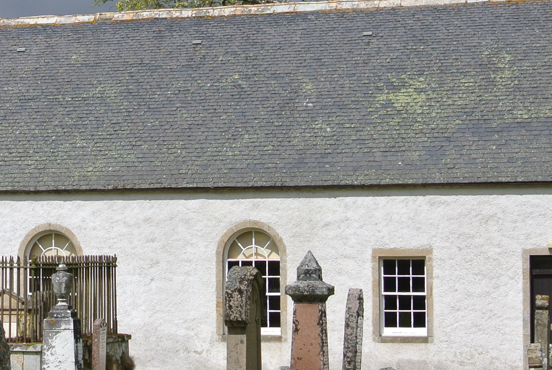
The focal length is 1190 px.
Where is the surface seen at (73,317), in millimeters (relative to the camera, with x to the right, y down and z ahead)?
(-2654, 1734, 15456)

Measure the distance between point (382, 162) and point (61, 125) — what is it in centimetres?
750

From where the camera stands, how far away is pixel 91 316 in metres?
24.5

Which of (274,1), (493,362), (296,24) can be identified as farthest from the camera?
(274,1)

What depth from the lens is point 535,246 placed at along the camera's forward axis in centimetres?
2407

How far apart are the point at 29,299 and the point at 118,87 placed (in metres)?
6.62

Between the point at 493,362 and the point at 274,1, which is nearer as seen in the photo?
the point at 493,362

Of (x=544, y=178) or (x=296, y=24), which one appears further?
(x=296, y=24)

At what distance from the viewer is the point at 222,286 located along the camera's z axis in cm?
2512

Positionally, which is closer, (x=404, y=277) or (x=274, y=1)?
(x=404, y=277)

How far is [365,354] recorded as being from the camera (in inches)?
958

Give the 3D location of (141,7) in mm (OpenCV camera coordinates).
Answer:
(-4419, -5836, 38975)

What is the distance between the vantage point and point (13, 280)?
2447cm

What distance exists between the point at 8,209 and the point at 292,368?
11.7 m

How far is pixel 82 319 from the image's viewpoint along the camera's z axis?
24.6 m

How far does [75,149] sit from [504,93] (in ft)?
30.9

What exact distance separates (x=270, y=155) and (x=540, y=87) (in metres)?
5.98

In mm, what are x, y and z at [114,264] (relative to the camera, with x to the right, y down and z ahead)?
(-3444, 1696, 25200)

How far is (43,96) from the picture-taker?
28142mm

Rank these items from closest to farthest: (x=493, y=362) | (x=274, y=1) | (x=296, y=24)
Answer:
1. (x=493, y=362)
2. (x=296, y=24)
3. (x=274, y=1)

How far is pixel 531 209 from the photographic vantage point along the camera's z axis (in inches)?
951

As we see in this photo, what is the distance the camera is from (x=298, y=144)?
25.7 meters

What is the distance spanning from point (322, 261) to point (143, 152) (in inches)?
185
